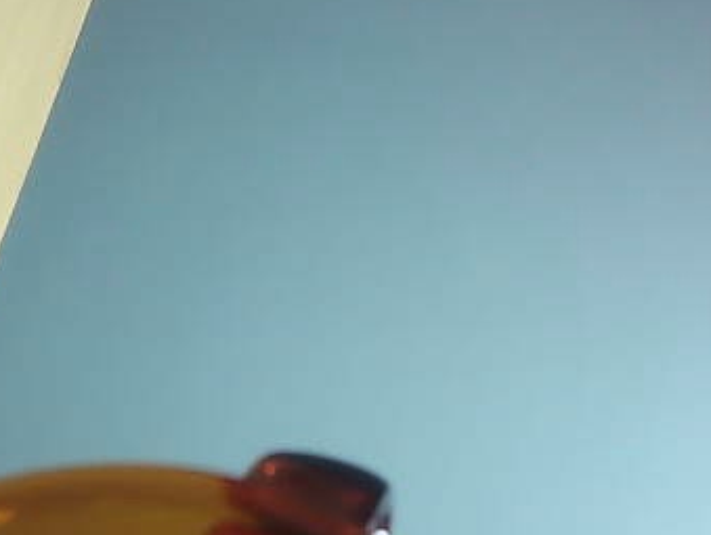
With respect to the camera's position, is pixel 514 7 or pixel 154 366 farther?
pixel 514 7

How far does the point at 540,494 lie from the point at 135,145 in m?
0.360

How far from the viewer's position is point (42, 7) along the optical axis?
0.623m

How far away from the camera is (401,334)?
0.633 metres

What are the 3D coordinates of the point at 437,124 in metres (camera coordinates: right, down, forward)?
(0.055, -0.098, 0.681)

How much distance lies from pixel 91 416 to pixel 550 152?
35.7cm

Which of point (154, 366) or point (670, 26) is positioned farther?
point (670, 26)

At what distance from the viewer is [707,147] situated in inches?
26.80

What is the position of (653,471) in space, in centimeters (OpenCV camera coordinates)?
(18.5, 12.8, 61.2)

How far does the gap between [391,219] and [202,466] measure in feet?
0.688

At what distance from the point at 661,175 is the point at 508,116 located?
0.355ft

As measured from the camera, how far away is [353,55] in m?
0.697

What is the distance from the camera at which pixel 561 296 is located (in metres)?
0.644

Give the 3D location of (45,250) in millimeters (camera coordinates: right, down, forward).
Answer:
(-214, -12, 645)

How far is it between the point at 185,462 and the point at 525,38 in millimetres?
378

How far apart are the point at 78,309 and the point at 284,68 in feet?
0.738

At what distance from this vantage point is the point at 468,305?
0.641 metres

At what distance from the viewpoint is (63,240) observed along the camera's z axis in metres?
0.647

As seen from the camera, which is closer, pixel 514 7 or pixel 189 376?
pixel 189 376

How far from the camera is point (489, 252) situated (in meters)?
0.652

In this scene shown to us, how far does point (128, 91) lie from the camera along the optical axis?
684mm
